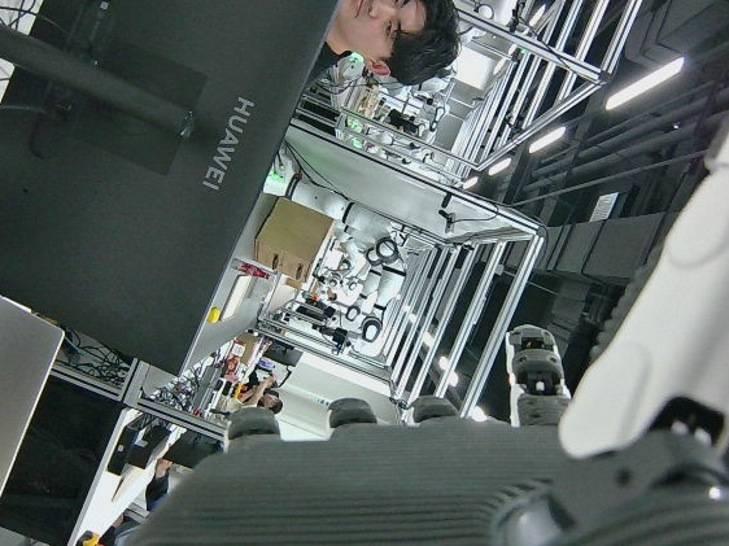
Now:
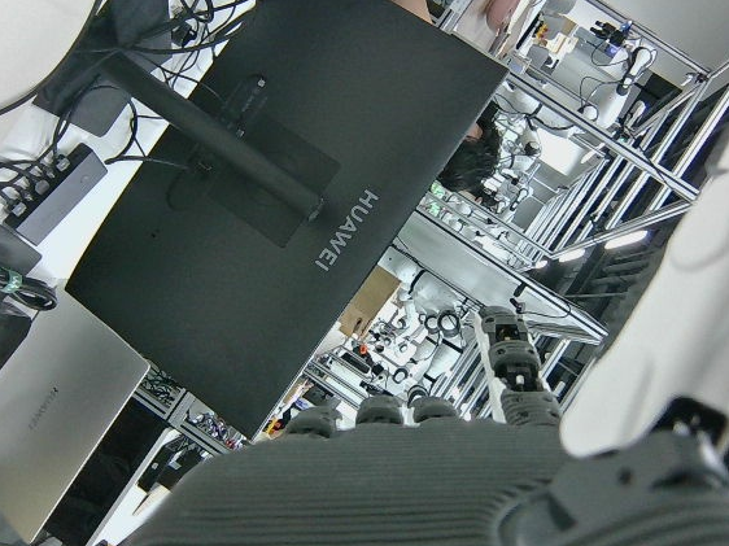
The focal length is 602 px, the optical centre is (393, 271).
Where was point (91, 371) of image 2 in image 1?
[4, 350]
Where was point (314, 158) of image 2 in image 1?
[178, 75]
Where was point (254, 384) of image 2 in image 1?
[169, 320]
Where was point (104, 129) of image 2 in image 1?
out of view
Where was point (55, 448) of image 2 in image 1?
out of view
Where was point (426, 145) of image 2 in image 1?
[291, 40]
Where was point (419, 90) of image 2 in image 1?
out of view
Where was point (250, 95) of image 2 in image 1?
[95, 20]
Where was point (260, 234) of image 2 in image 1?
[138, 165]
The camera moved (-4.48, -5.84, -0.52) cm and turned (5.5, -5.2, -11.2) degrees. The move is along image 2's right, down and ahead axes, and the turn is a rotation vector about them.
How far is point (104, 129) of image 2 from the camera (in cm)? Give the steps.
In image 1: out of view, so can't triangulate
Estimated depth ≈ 83.4 cm
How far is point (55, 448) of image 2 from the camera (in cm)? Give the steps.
In image 1: out of view, so can't triangulate
Estimated depth ≈ 92.4 cm
